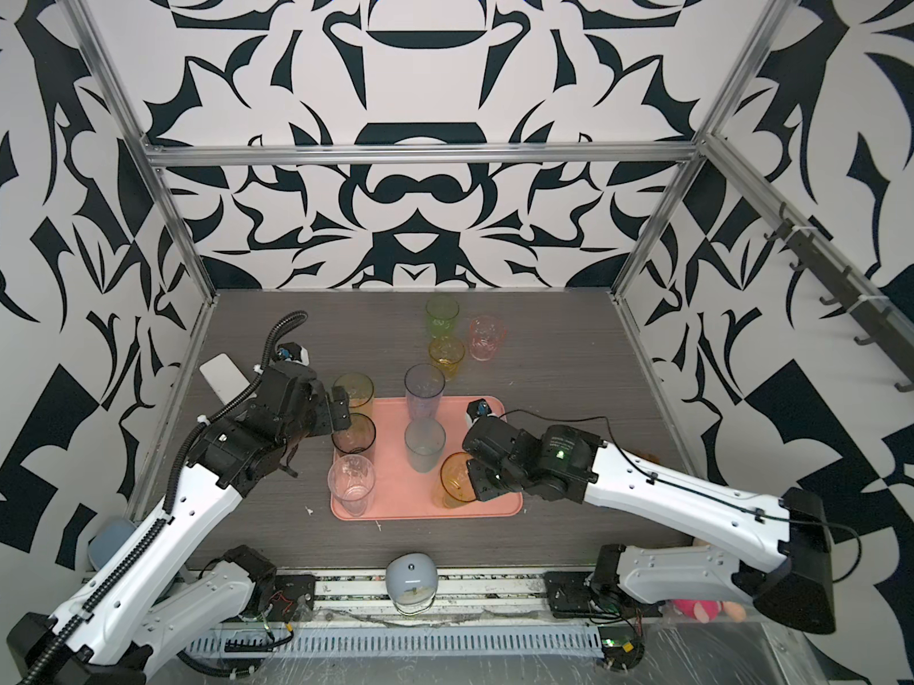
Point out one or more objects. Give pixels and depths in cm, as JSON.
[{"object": "clear tall glass", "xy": [352, 477], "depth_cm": 82.8}, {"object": "green short glass", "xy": [442, 310], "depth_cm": 107.7}, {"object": "white slotted cable duct", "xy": [446, 639], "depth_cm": 71.7}, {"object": "white round timer device", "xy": [412, 578], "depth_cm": 69.8}]
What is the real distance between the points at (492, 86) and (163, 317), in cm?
92.4
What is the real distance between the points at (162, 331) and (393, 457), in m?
0.619
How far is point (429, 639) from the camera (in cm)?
71.7
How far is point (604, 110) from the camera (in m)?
0.905
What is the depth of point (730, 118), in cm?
89.0
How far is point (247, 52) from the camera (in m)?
0.821
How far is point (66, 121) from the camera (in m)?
0.752
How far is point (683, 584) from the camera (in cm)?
54.9
